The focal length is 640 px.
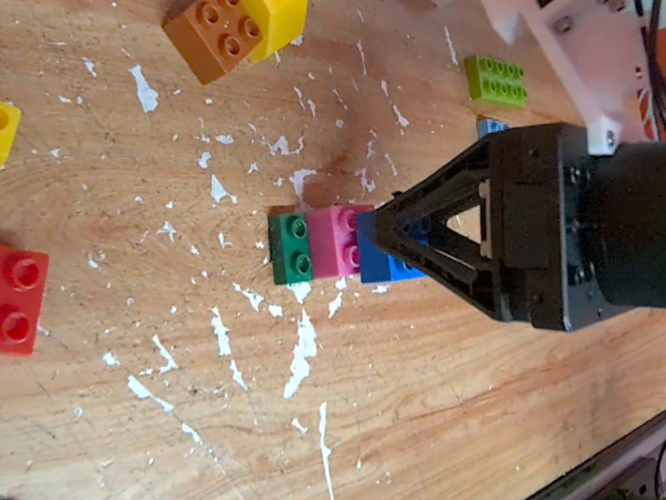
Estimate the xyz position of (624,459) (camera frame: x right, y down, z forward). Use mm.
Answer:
(238, 156, 546)

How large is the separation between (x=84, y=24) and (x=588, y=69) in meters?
0.201

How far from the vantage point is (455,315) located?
0.413 meters

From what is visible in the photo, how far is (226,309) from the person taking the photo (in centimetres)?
29.3

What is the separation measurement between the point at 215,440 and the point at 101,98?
141 millimetres

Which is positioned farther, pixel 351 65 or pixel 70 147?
pixel 351 65

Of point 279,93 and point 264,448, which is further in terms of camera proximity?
point 279,93

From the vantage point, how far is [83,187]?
25.0 cm

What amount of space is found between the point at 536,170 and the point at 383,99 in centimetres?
18.8

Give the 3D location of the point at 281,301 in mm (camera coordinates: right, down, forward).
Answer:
(-25, 21, 315)

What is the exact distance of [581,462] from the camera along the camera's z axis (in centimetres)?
50.4

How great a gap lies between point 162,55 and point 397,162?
162 millimetres

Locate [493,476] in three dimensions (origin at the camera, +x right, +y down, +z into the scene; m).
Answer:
(0.101, 0.130, 0.422)

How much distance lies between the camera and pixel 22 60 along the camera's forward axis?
237 millimetres

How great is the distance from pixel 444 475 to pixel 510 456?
2.82 inches

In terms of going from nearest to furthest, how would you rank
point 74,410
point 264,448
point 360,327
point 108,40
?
point 74,410
point 108,40
point 264,448
point 360,327

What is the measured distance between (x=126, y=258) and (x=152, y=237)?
1.4cm

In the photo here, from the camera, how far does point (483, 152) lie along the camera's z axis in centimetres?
23.4

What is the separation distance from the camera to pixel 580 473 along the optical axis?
497 millimetres

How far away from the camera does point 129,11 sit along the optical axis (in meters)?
0.270

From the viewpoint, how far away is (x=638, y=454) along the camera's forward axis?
0.568 m

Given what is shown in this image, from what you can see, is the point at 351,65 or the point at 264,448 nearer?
the point at 264,448

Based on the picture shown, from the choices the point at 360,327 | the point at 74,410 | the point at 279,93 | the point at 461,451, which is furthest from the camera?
the point at 461,451
